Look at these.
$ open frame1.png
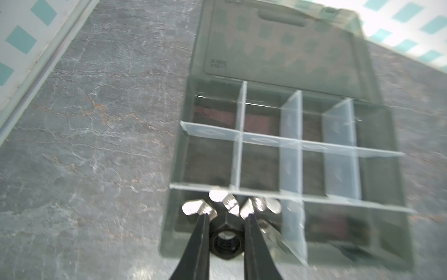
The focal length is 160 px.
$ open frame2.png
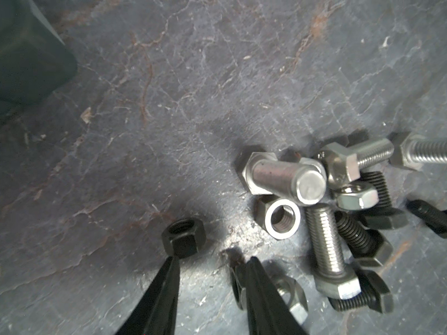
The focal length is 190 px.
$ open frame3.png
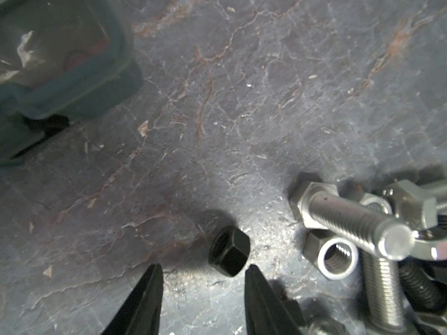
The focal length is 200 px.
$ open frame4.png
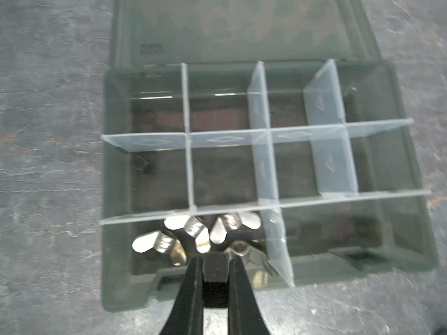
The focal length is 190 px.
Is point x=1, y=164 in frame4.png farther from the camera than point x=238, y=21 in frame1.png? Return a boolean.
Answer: false
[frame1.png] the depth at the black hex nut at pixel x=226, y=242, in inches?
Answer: about 3.2 inches
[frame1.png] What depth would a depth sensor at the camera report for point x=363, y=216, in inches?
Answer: about 9.3 inches
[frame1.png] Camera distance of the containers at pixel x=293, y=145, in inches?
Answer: about 8.0 inches
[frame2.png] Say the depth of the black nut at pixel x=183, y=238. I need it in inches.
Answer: about 3.8 inches
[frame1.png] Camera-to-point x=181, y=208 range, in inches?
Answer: about 8.3 inches
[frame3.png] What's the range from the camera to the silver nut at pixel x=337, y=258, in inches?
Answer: about 5.0 inches
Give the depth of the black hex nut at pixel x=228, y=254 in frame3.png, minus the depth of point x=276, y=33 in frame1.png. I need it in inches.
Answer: -7.4 inches
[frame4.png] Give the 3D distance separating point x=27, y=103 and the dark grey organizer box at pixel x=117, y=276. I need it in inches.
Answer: about 8.3 inches
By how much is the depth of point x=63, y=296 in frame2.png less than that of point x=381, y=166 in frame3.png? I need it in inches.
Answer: 1.3 inches
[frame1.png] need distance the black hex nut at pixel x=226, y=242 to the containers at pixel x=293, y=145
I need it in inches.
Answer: about 6.1 inches
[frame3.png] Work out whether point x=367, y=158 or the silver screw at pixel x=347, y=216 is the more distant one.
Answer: point x=367, y=158
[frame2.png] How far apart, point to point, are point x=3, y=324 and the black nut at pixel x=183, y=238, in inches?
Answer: about 4.1 inches
